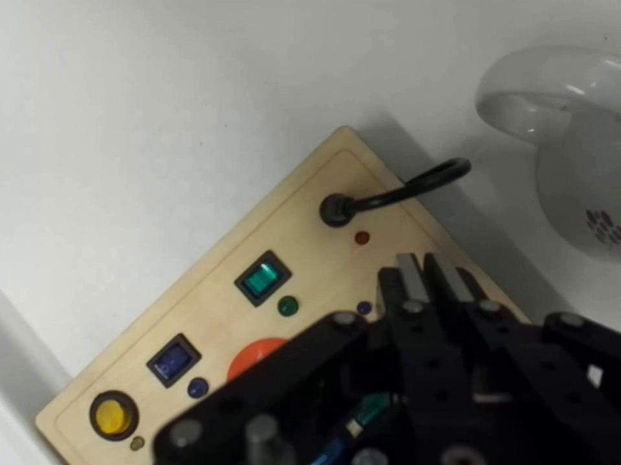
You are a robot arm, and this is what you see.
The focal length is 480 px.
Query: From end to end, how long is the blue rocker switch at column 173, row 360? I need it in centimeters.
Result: 2
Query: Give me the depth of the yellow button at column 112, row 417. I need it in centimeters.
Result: 21
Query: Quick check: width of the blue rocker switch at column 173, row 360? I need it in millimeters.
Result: 14
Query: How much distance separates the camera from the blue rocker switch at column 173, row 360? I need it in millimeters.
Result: 207
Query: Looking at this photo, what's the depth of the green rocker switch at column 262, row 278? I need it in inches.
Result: 8
